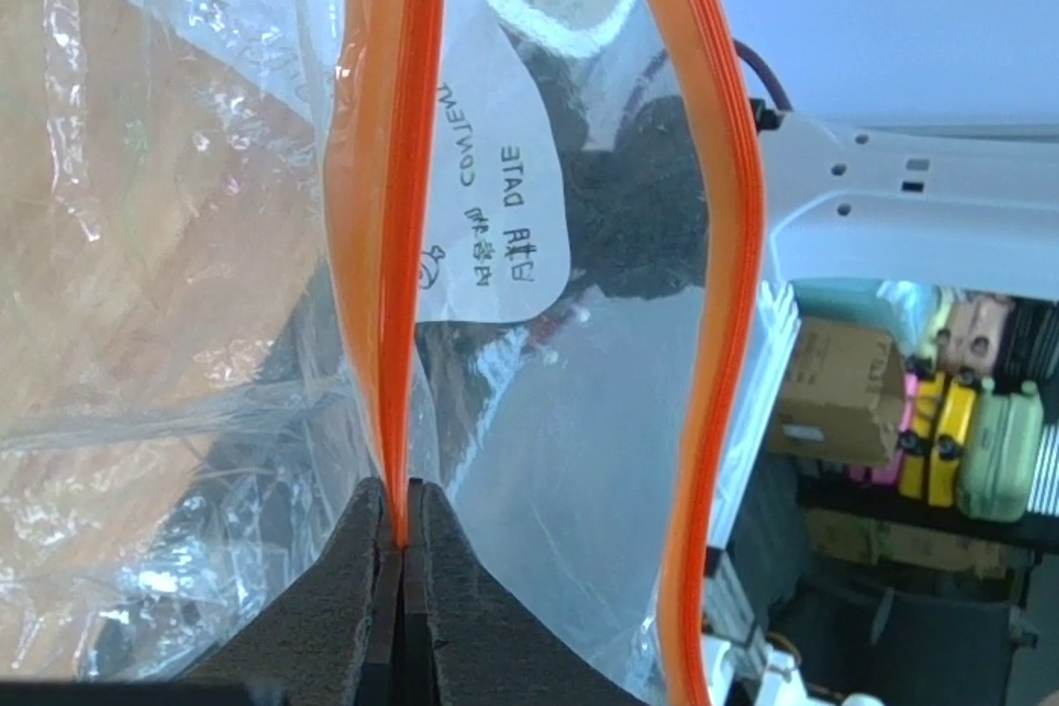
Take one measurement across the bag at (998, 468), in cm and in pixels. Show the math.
True span ≈ 47.8 cm
Edge pixels: (991, 520), (1010, 394)
Apparent span = √((1010 - 991)² + (520 - 394)²) = 127 px
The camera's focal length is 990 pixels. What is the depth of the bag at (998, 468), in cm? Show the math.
Depth = focal length × true span / apparent span = 990 × 47.8 / 127 = 372.6 cm
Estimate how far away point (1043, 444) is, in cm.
378.9
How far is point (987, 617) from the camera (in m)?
2.851
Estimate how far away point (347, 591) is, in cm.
9.8
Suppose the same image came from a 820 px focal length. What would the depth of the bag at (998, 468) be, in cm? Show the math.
Depth = focal length × true span / apparent span = 820 × 47.8 / 127 = 308.6 cm
